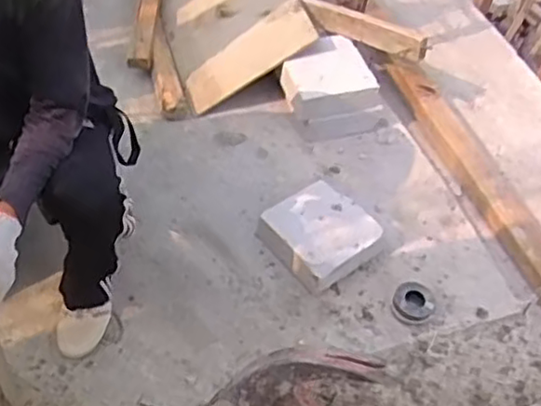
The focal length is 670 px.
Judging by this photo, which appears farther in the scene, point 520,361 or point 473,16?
point 473,16

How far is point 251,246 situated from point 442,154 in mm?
601

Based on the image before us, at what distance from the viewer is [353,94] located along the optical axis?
172.3 centimetres

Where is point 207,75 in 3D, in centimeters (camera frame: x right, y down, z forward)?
(-17.6, -35.4, 187.0)

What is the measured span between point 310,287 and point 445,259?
332 millimetres

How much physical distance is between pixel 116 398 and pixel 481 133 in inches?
48.86

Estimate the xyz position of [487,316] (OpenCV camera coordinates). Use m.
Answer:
(0.470, 0.246, 1.488)

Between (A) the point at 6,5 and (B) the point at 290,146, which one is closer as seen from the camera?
(A) the point at 6,5

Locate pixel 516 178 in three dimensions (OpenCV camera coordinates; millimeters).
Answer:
(665, -67, 1862)

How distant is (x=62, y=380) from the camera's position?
1289 millimetres

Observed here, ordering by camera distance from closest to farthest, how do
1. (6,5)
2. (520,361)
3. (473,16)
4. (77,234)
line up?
(6,5)
(77,234)
(520,361)
(473,16)

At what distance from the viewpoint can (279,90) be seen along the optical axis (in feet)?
6.18

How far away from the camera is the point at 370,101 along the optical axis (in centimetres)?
175.0

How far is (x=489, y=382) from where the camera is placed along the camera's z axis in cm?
141.7

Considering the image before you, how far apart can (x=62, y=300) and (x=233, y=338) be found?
0.36 meters

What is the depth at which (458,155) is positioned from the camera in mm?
1786

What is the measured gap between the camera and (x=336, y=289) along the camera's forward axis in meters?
1.49

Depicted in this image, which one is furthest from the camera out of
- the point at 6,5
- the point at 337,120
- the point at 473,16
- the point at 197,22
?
the point at 473,16

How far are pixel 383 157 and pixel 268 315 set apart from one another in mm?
583

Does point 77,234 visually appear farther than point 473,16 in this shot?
No

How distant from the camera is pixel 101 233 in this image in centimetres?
112.0

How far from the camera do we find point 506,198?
66.05 inches

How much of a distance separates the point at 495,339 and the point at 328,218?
442 mm
